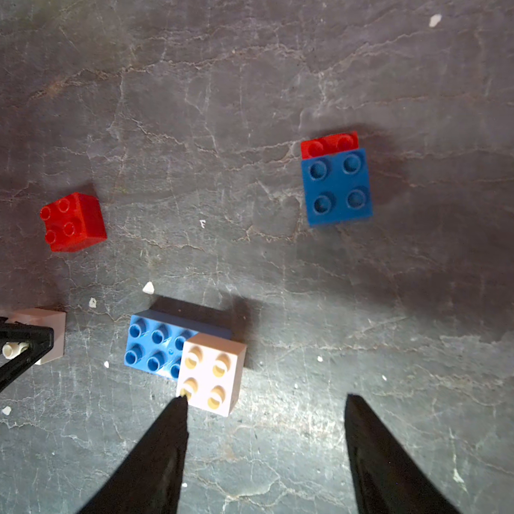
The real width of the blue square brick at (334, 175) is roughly 31 mm.
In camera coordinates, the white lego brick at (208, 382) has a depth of 156 mm.
